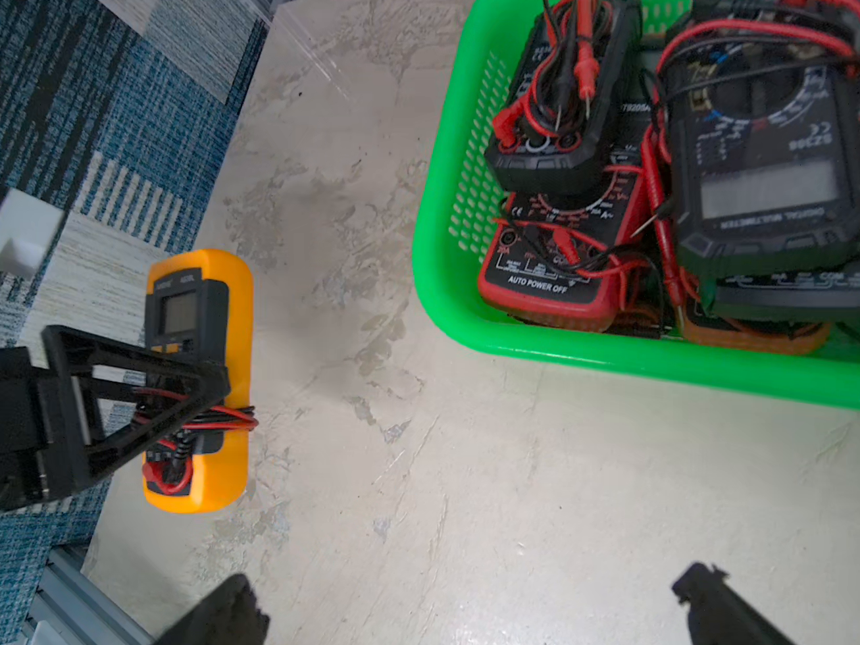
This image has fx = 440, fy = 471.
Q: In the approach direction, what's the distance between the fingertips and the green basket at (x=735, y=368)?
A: About 10.9 cm, forward only.
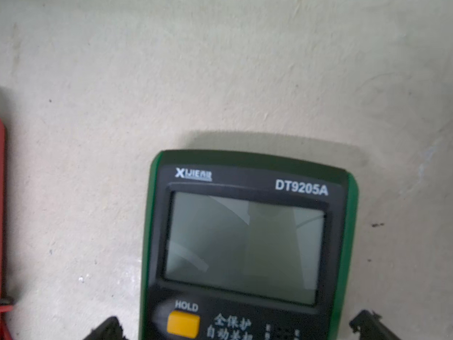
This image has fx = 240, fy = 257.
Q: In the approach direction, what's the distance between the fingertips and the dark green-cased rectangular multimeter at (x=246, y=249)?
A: About 1.6 cm, forward only.
